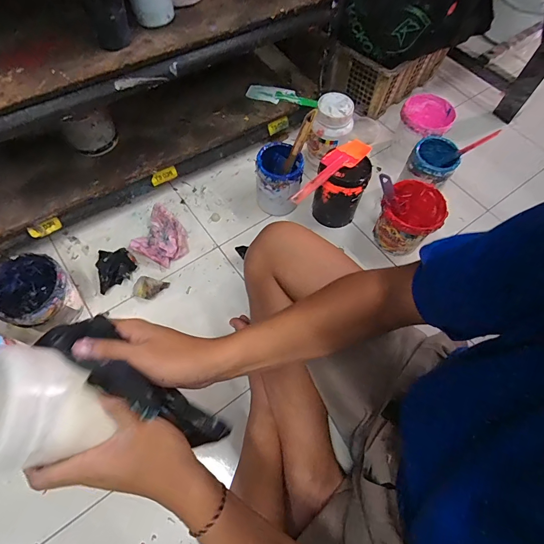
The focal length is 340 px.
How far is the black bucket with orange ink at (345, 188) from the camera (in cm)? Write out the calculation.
Endpoints: (366, 156), (335, 228)
True span ~ 17.7 cm
Apparent span = sqrt((366 - 335)**2 + (228 - 156)**2) = 78 px
Distance from the camera = focal length * true span / apparent span = 340 * 17.7 / 78 = 77.2 cm
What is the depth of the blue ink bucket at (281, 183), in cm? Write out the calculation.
Endpoints: (279, 142), (279, 216)
True span ~ 17.0 cm
Apparent span = 216 - 142 = 74 px
Distance from the camera = focal length * true span / apparent span = 340 * 17.0 / 74 = 78.1 cm
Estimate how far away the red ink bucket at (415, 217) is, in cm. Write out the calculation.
Endpoints: (408, 179), (408, 255)
True span ~ 16.6 cm
Apparent span = 255 - 179 = 76 px
Distance from the camera = focal length * true span / apparent span = 340 * 16.6 / 76 = 74.3 cm
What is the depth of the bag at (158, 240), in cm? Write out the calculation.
Endpoints: (163, 205), (133, 252)
True span ~ 12.4 cm
Apparent span = sqrt((163 - 133)**2 + (252 - 205)**2) = 56 px
Distance from the camera = focal length * true span / apparent span = 340 * 12.4 / 56 = 75.3 cm
